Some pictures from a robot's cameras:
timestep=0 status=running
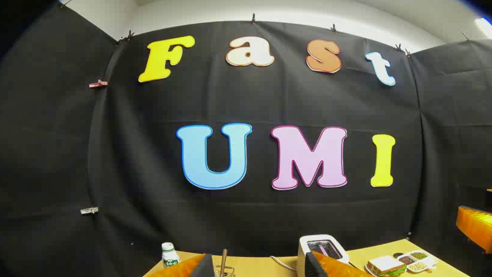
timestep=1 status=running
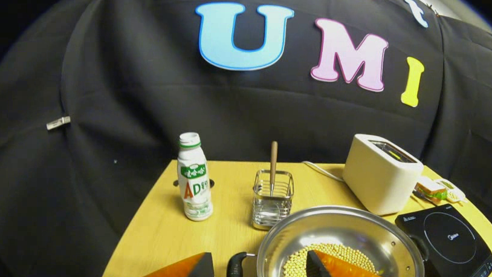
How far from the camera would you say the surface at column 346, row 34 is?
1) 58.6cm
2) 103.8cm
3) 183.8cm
1
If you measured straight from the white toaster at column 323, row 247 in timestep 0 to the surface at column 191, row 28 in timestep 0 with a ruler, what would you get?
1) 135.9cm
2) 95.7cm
1
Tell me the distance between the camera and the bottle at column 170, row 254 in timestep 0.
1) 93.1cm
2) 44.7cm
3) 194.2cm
2
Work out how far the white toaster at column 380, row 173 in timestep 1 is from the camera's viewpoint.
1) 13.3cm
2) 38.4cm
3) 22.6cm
2
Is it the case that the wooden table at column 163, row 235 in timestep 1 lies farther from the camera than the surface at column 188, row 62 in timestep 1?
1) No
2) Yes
1
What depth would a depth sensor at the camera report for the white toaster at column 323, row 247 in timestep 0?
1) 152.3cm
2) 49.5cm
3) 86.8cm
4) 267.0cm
2
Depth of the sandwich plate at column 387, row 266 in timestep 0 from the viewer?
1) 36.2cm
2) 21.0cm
1
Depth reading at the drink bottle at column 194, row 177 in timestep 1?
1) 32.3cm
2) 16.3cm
1
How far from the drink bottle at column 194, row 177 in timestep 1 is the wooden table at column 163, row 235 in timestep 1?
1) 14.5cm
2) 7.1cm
1
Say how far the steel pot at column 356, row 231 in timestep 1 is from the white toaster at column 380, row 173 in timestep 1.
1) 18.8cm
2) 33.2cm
1
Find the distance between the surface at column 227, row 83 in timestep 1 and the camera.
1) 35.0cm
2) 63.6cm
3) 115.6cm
2
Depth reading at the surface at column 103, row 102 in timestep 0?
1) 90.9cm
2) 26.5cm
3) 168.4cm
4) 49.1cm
1
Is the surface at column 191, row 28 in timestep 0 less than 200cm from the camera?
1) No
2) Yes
2
